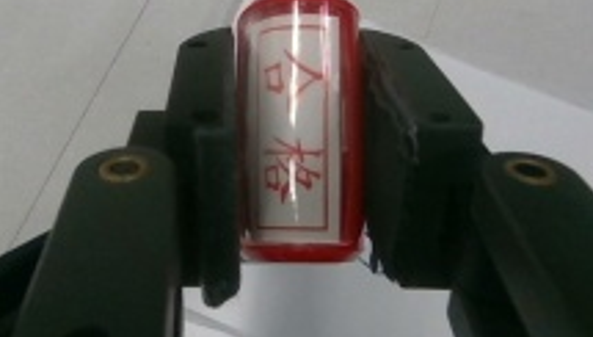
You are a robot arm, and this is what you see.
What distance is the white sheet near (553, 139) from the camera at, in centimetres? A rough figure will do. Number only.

20

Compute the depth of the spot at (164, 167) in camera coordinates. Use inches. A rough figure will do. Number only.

3

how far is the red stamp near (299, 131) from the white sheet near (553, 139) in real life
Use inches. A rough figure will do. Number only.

5

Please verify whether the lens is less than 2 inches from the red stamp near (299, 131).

nope

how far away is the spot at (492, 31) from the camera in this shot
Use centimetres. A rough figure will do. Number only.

21

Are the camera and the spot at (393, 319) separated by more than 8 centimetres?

yep

